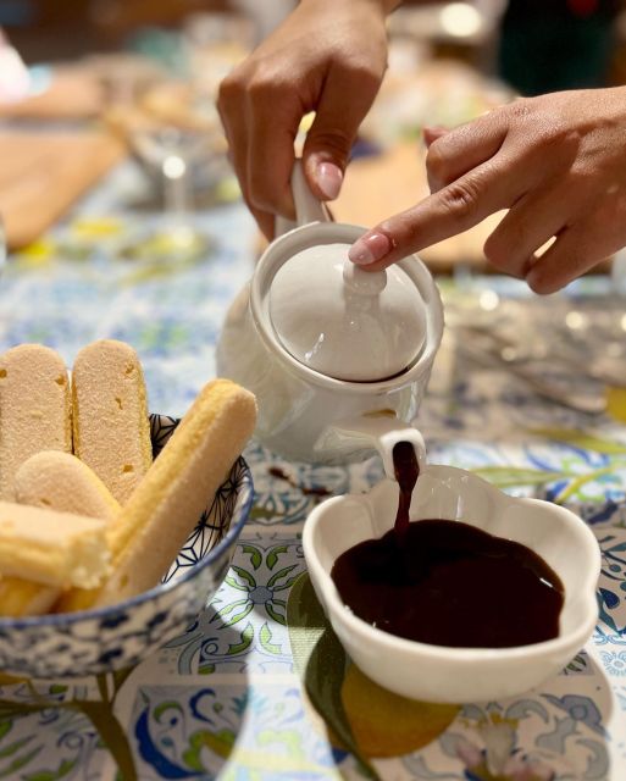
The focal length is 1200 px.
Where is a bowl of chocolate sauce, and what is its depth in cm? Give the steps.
Position in the image: (452, 583)
Opposite edges: (303, 544), (596, 620)
Span in pixels = sqrt((596 - 303)^2 + (620 - 544)^2) = 303 px
True span: about 11.3 cm
Distance = focal length * true span / span in pixels = 1200 * 11.3 / 303 = 44.8 cm
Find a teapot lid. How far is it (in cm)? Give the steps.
Position in the image: (347, 315)
Opposite edges: (272, 282), (422, 348)
Span in pixels = sqrt((422 - 272)^2 + (348 - 282)^2) = 164 px
True span: about 6.7 cm
Distance = focal length * true span / span in pixels = 1200 * 6.7 / 164 = 49.0 cm
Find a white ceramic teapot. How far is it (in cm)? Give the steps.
Position in the image: (332, 342)
Opposite edges: (298, 161), (354, 459)
Span in pixels = sqrt((354 - 298)^2 + (459 - 161)^2) = 303 px
True span: about 12.5 cm
Distance = focal length * true span / span in pixels = 1200 * 12.5 / 303 = 49.5 cm
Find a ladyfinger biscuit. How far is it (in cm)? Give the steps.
Position in the image: (173, 492)
Opposite edges: (100, 604), (242, 389)
Span in pixels = sqrt((242 - 100)^2 + (604 - 389)^2) = 258 px
True span: about 9.3 cm
Distance = focal length * true span / span in pixels = 1200 * 9.3 / 258 = 43.3 cm
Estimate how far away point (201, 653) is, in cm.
46.1
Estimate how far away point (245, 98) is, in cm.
60.6
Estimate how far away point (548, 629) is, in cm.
43.0
